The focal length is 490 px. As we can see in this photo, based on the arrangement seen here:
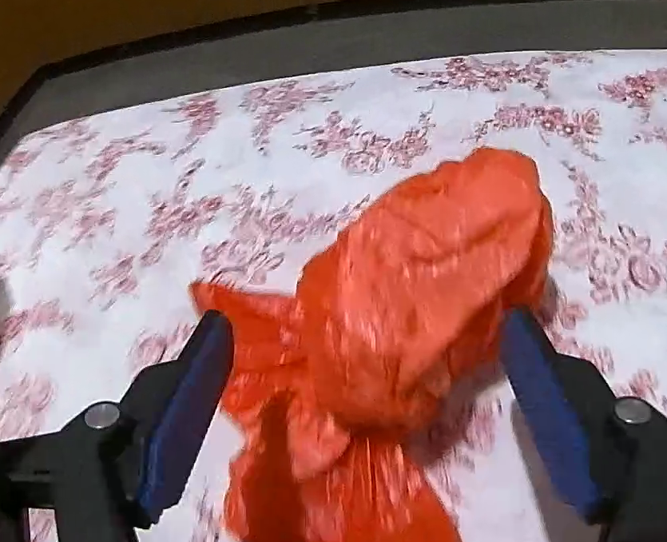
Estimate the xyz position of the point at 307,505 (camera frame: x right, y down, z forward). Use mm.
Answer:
(-8, 68, 130)

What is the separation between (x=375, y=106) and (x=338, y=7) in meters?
1.35

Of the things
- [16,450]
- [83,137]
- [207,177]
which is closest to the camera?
[16,450]

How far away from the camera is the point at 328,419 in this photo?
137 mm

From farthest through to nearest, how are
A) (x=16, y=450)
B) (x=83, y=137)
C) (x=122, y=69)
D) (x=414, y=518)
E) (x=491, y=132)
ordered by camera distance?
(x=122, y=69), (x=83, y=137), (x=491, y=132), (x=414, y=518), (x=16, y=450)

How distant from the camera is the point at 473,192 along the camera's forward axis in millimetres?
136

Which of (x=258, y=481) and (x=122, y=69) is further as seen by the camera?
(x=122, y=69)

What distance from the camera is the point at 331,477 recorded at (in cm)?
13.2

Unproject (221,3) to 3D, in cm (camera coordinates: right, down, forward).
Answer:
(-37.1, -83.0, 136.9)

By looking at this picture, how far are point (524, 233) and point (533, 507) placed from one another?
0.08m

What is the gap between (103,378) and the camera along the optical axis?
0.613 ft

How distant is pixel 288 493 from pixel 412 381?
52 millimetres

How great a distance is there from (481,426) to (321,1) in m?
1.48

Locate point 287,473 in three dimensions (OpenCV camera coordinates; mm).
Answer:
(-14, 59, 134)

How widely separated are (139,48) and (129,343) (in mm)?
1709

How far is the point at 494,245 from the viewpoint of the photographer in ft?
0.42

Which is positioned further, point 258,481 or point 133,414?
point 258,481

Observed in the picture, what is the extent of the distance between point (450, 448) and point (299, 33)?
147.6 cm

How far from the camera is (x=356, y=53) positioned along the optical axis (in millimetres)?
1245

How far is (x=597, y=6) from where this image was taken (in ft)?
3.90

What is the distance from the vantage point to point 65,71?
5.397ft

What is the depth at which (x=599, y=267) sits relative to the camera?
16.9cm

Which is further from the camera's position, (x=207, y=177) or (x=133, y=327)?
(x=207, y=177)
